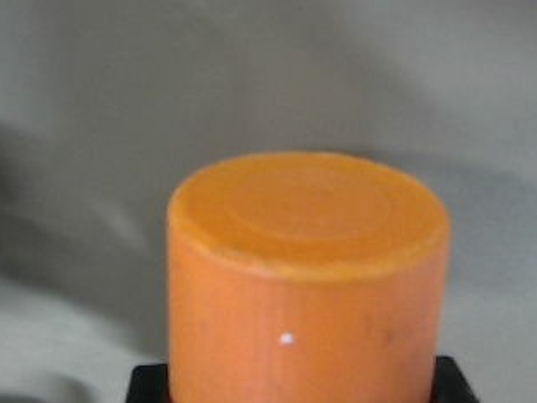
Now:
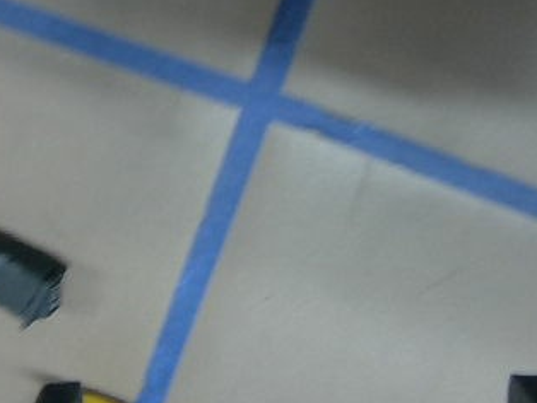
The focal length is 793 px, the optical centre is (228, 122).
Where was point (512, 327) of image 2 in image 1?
[328, 86]
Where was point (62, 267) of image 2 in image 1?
out of view
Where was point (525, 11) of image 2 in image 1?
out of view
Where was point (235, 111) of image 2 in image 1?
out of view
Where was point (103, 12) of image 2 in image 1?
out of view
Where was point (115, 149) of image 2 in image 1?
out of view
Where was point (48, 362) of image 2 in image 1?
out of view
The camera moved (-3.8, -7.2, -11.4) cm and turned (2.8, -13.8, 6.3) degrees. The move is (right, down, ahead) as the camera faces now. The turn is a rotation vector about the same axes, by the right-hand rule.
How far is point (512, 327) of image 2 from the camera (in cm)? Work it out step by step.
In image 1: (328, 86)
Lens distortion: small
With the camera's turn undone = (328, 86) rotated by (-2.8, 13.8, -6.3) degrees = (529, 101)
Shift in y = 101 - 327 = -226 px
Pixels from centre = 101 - 122 = -21 px
Depth = (focal length · move down - pixels from centre · move ahead) / shift = (793 · (-7.2) - (-21) · (-11.4)) / (-226) = (-5709.6 - 239.4) / (-226) = -5949 / (-226) = 26.3 cm
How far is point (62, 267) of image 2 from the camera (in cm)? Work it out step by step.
In image 1: out of view, so can't triangulate
Depth ≈ 27.7 cm
